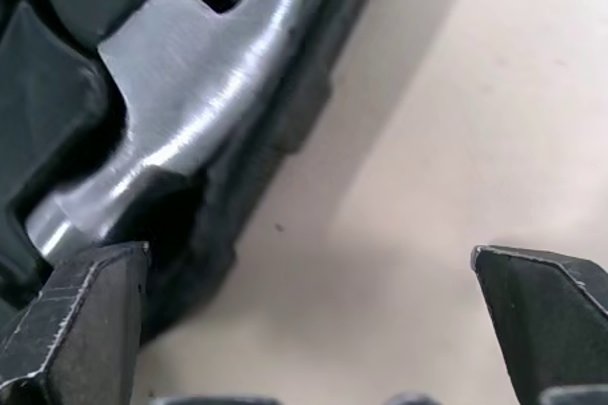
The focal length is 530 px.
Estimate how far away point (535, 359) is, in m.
0.086
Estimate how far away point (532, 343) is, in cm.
8.7
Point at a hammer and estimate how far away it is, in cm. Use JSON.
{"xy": [192, 103], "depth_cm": 10.4}
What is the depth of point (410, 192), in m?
0.115
